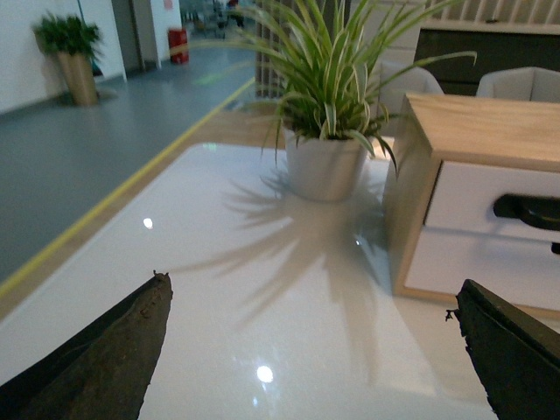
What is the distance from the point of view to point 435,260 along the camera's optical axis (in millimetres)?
419

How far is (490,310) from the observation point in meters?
0.085

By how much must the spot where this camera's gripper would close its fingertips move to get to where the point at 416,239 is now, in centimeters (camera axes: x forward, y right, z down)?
(30.9, 15.3, 0.7)

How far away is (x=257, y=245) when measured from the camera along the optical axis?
1.843 ft

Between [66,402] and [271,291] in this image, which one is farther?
[271,291]

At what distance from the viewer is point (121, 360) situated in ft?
0.245

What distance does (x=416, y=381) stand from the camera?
1.213 feet

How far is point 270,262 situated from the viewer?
527 mm

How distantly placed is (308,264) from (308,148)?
21.1 centimetres

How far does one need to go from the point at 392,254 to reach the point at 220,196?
347 millimetres

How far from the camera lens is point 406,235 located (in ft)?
1.402

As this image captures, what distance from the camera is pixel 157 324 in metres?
0.091

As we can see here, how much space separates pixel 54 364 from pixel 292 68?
58.8cm

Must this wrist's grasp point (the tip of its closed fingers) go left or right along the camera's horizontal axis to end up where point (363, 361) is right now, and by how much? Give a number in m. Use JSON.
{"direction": "right", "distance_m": 0.085}

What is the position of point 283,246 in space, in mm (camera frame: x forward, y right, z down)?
(564, 7, 50)

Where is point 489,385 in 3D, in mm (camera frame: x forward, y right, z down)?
(86, 52, 42)

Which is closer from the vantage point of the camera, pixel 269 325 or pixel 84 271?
pixel 269 325

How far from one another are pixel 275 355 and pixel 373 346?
11.5 cm

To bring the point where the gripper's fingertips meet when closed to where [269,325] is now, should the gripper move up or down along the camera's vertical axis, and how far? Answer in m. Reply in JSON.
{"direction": "down", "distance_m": 0.113}

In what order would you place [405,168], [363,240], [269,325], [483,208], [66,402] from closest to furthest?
[66,402] → [483,208] → [269,325] → [405,168] → [363,240]

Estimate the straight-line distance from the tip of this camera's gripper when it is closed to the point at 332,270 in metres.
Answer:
0.423

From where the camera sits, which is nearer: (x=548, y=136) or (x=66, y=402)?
(x=66, y=402)

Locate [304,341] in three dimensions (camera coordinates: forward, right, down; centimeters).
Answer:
(40.9, 3.0, 14.9)

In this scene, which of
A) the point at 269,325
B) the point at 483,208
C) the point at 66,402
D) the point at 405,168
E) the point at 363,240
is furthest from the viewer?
the point at 363,240

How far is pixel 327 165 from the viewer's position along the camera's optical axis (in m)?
0.626

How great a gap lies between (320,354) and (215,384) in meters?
0.119

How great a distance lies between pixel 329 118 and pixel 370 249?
216mm
